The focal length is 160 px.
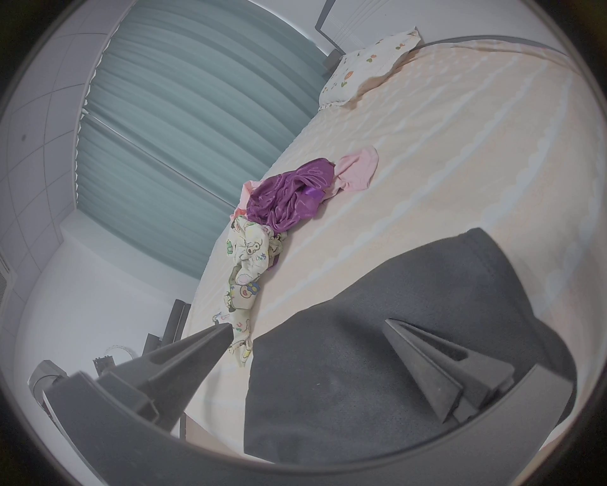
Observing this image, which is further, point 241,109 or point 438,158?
point 241,109

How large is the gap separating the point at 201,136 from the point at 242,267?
158.4 cm

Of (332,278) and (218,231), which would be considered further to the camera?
(218,231)

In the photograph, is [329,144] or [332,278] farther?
[329,144]

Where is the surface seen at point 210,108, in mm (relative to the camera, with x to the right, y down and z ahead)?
(-811, -1176, 1048)

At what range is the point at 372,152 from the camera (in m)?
0.252

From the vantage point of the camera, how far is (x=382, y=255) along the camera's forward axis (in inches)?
6.48

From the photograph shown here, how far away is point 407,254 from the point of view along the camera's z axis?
119mm

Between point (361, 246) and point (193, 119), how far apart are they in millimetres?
1774

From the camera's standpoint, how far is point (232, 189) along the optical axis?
159.5 cm

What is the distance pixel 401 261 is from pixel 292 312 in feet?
0.554

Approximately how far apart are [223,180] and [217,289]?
4.266 ft

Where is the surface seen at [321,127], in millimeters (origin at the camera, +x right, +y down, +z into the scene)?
(81, -495, 612)

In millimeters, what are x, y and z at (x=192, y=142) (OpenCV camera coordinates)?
(-1053, -957, 1212)

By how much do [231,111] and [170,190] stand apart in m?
1.091

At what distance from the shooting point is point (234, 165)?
143.9 cm

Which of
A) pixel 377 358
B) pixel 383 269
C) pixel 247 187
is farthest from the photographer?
pixel 247 187

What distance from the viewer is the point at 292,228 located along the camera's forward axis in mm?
362

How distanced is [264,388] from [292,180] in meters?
0.316

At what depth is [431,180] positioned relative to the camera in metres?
0.151

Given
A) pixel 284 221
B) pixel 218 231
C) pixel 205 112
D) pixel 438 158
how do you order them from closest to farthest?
1. pixel 438 158
2. pixel 284 221
3. pixel 205 112
4. pixel 218 231

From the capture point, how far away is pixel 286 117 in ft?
3.978

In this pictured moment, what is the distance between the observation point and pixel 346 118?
1.458 ft
